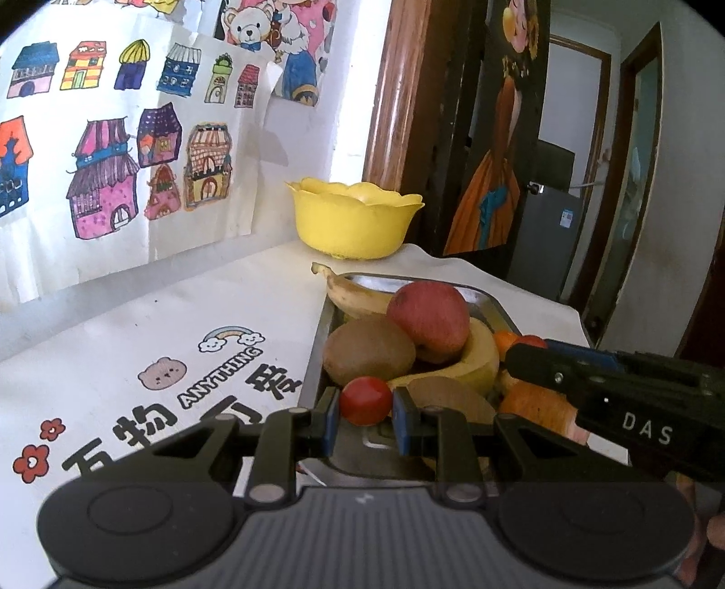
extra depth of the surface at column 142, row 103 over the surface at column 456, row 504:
15.9 cm
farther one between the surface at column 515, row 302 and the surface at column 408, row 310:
The surface at column 515, row 302
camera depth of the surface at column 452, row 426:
8.9 cm
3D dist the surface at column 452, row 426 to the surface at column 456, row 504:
3.5 cm
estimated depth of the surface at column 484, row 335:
27.3 cm
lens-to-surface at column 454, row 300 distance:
25.5 cm
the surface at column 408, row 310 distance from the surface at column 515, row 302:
26.8 cm
